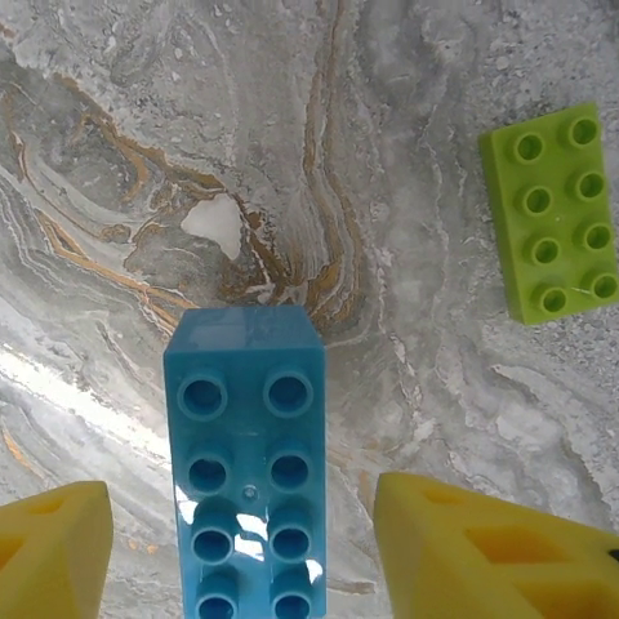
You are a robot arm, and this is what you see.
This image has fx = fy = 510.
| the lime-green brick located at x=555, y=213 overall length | 63 mm |
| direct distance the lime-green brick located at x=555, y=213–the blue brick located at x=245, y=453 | 124 mm |
